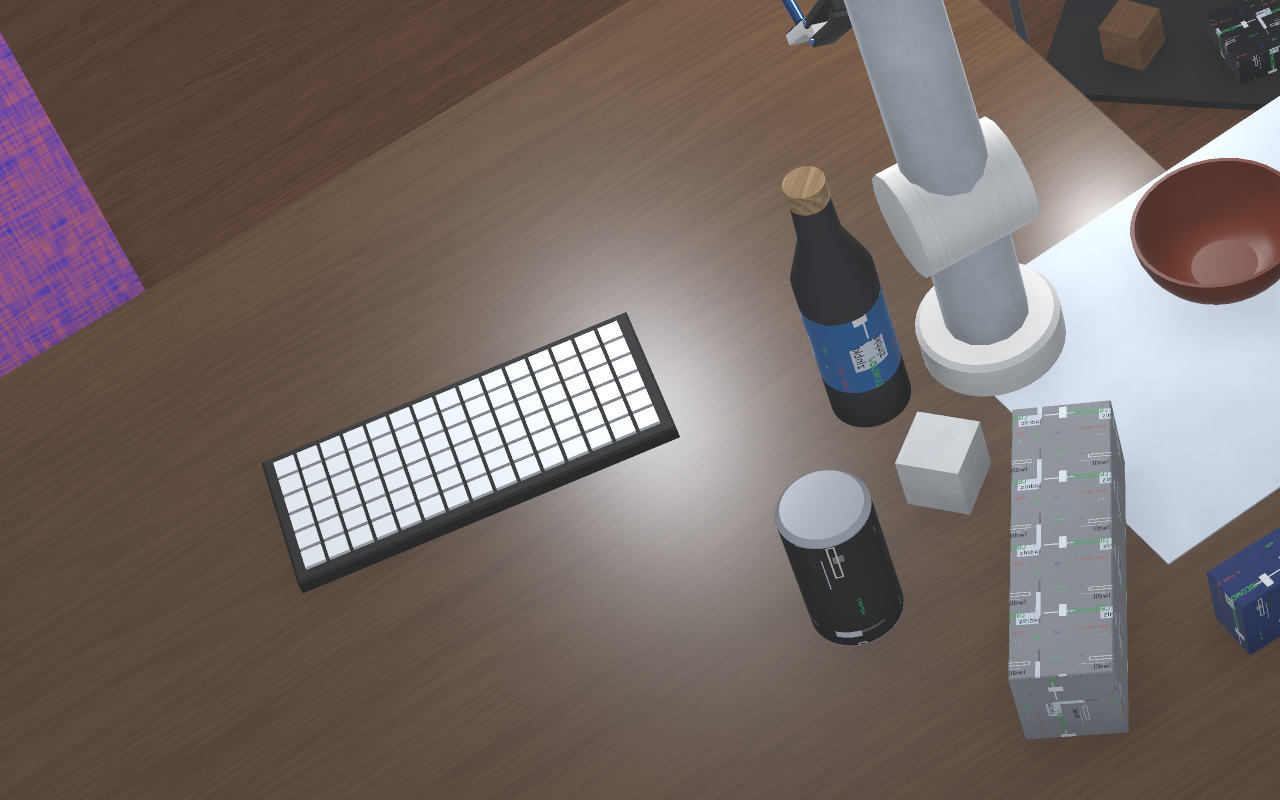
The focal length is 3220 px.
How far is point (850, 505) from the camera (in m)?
2.141
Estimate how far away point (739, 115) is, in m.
2.578
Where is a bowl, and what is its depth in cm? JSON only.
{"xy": [1211, 230], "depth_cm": 236.6}
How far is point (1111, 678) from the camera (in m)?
2.070
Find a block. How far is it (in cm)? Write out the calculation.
Position in the image: (943, 462)
Edge pixels: (935, 508), (951, 417)
Span in pixels = sqrt((951 - 935)**2 + (508 - 417)**2) = 92 px
Physical span ~ 6.6 cm
Distance from the camera = focal length * physical span / span in pixels = 3220 * 6.6 / 92 = 231.0 cm
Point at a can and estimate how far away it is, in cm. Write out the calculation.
Position in the image: (839, 557)
Edge pixels: (794, 573), (885, 542)
Span in pixels = sqrt((885 - 794)**2 + (573 - 542)**2) = 96 px
Physical span ~ 6.4 cm
Distance from the camera = focal length * physical span / span in pixels = 3220 * 6.4 / 96 = 214.7 cm
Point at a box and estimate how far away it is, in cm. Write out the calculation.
Position in the image: (1068, 572)
Edge pixels: (1064, 405), (1069, 735)
Span in pixels = sqrt((1069 - 1064)**2 + (735 - 405)**2) = 330 px
Physical span ~ 23.5 cm
Distance from the camera = focal length * physical span / span in pixels = 3220 * 23.5 / 330 = 229.3 cm
